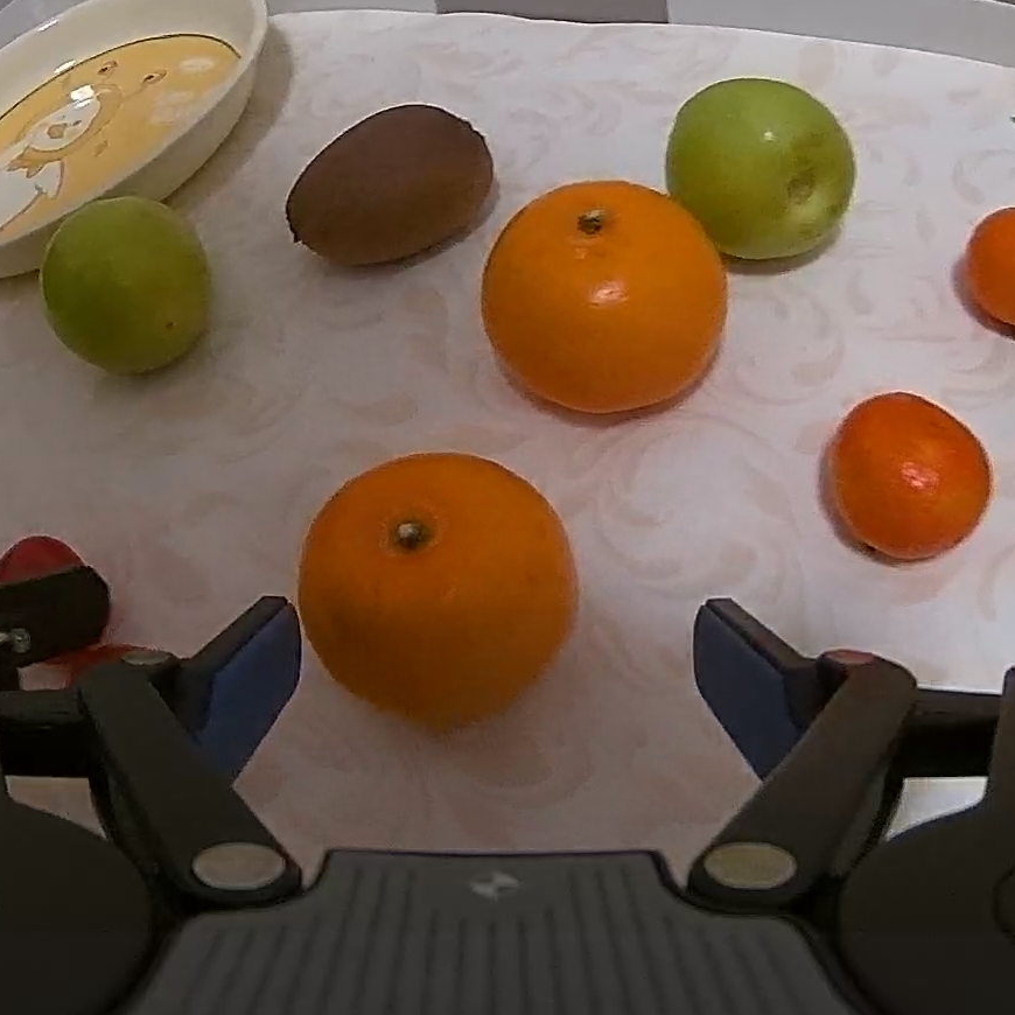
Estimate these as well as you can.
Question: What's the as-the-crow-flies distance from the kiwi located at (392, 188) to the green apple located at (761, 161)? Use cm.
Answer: 10.6

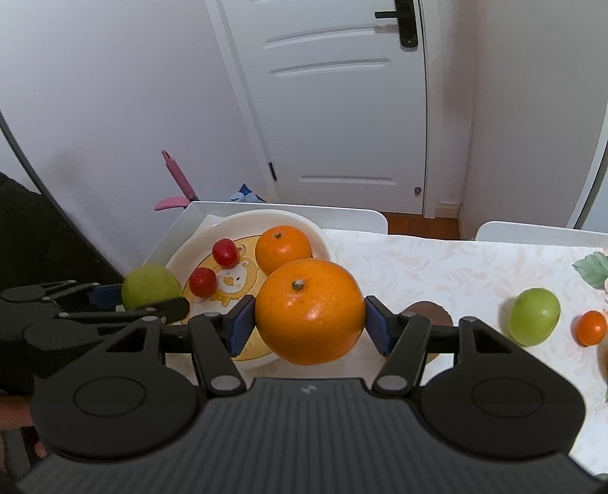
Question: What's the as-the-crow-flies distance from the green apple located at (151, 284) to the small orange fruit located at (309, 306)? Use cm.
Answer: 14.7

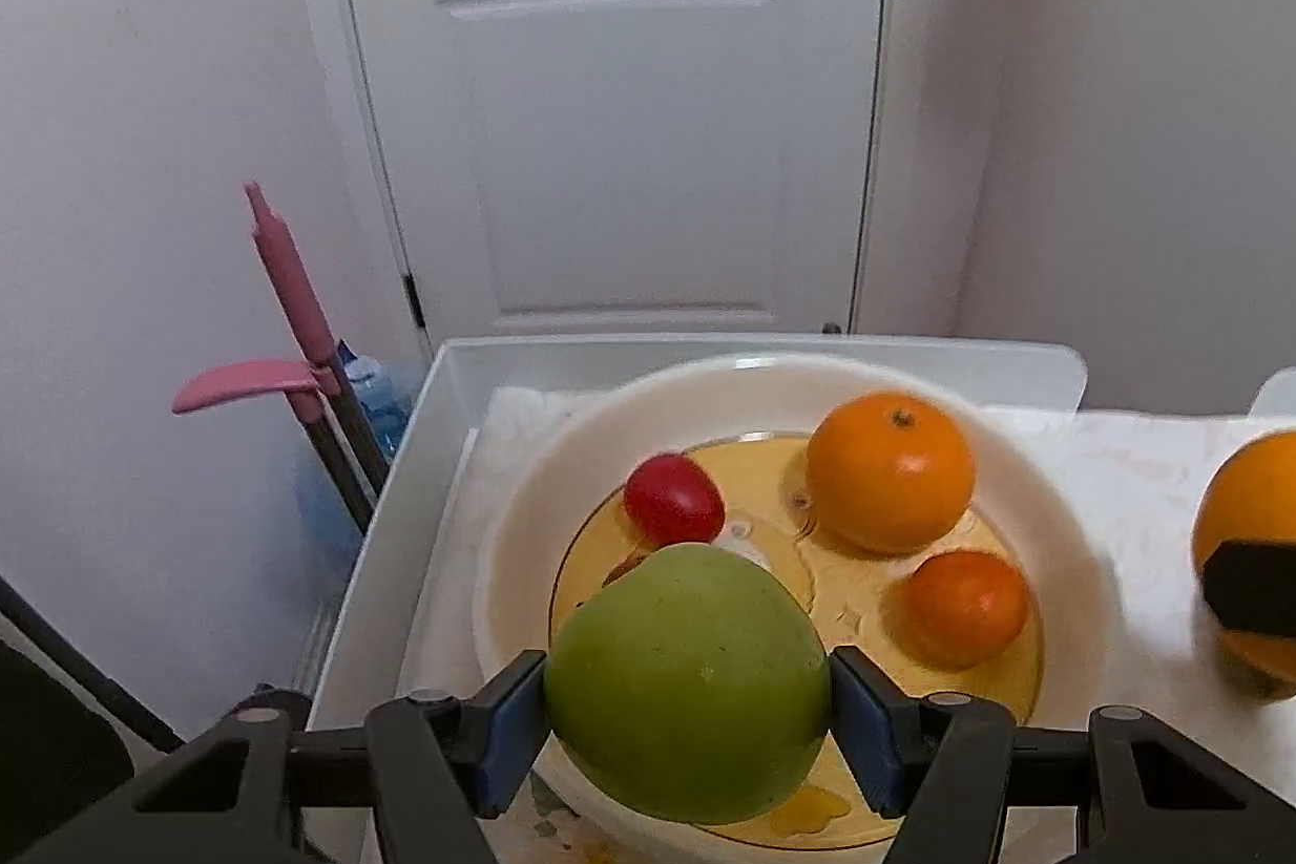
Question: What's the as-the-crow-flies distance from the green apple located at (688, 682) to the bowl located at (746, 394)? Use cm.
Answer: 18.9

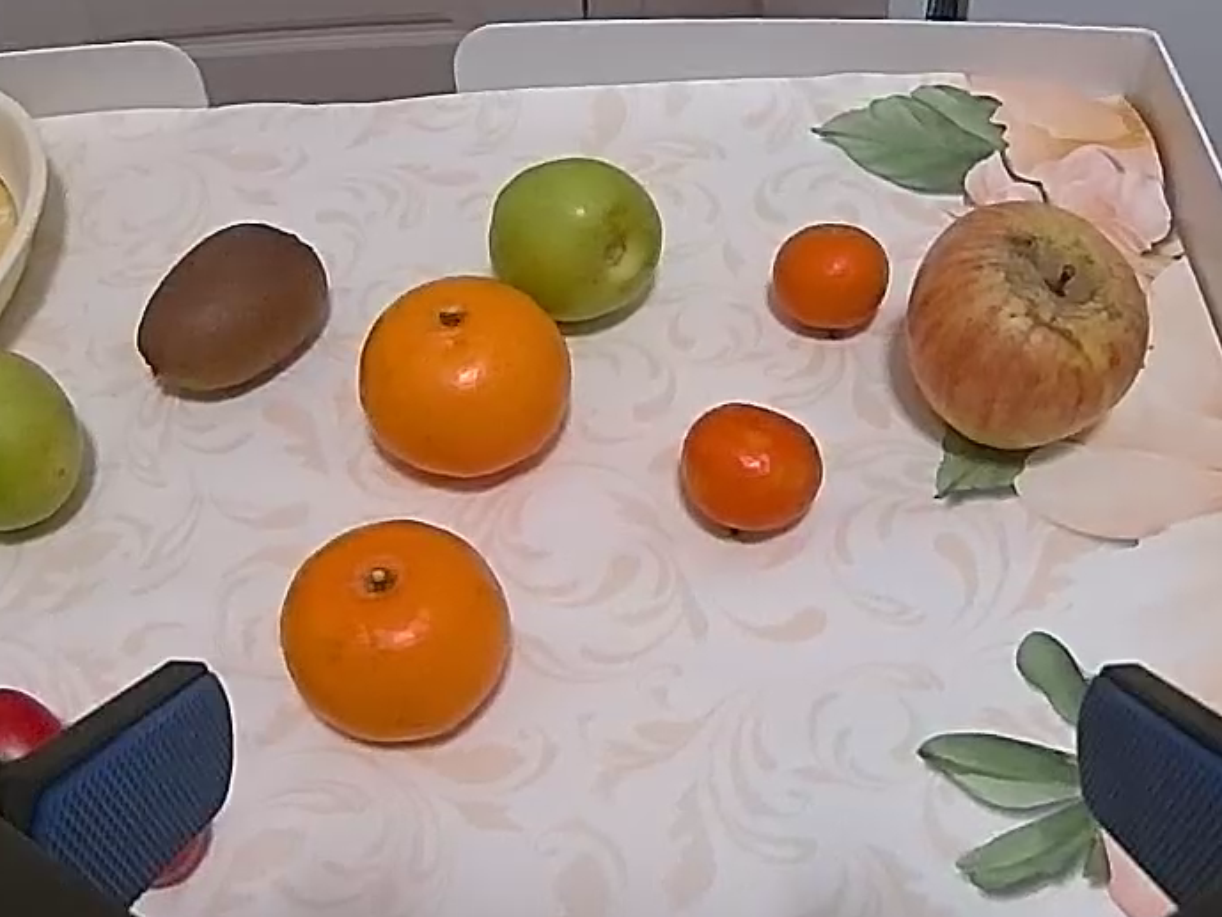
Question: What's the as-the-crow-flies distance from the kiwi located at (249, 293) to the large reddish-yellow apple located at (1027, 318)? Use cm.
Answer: 23.3

